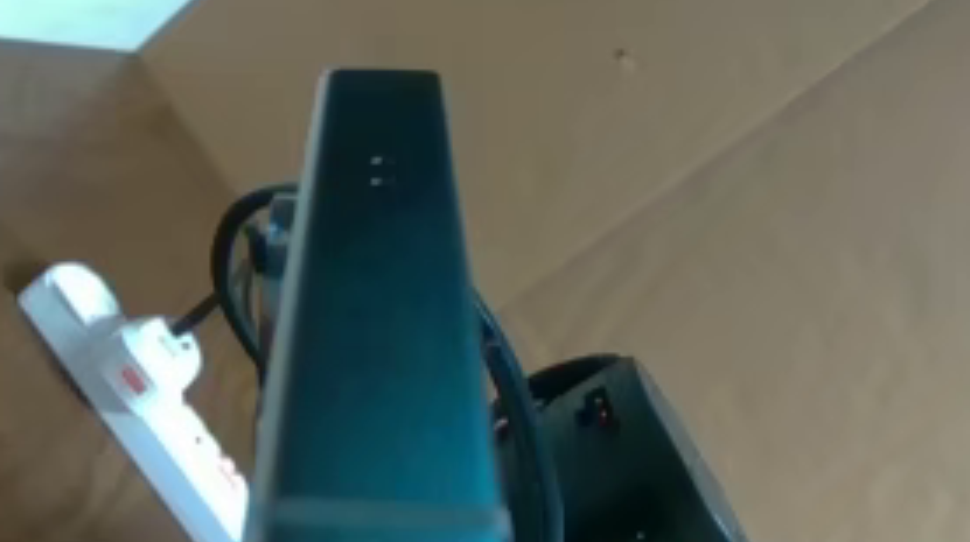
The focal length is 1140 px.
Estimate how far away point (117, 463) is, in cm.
66.8
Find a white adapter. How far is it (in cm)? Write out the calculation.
Location: (124, 358)
Edge pixels: (116, 433), (197, 372)
Size in the image = sqrt((197 - 116)^2 + (433 - 372)^2) = 101 px
Physical size ≈ 6.1 cm
Distance = focal length * physical size / size in the image = 1140 * 6.1 / 101 = 68.9 cm
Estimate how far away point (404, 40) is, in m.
1.020
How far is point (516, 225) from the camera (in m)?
1.019
